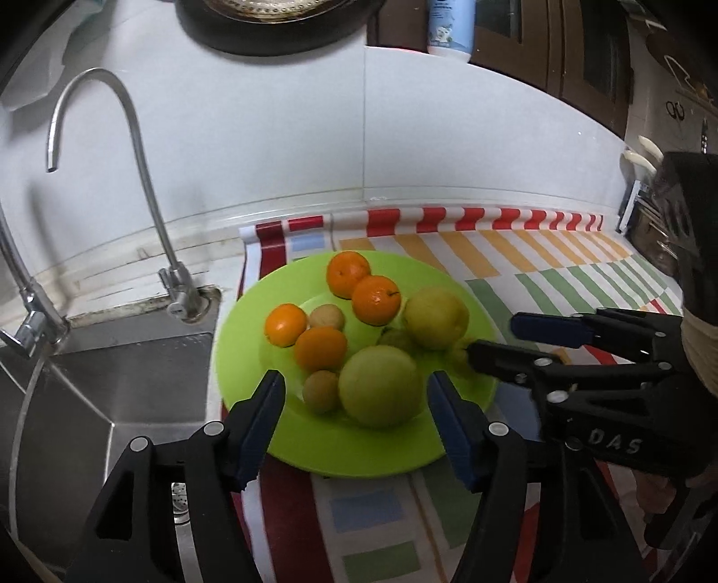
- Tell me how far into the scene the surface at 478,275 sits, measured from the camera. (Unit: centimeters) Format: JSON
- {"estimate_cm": 29.8}
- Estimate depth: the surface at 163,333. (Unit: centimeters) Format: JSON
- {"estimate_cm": 25.0}
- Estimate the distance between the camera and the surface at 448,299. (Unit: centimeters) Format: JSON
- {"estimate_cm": 19.2}
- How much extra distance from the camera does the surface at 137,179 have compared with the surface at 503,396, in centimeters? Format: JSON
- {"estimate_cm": 5.0}
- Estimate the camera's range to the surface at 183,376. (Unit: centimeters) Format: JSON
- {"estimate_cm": 21.6}
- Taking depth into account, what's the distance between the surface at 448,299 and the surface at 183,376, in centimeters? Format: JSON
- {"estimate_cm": 24.0}
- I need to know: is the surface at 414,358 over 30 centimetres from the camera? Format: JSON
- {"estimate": false}
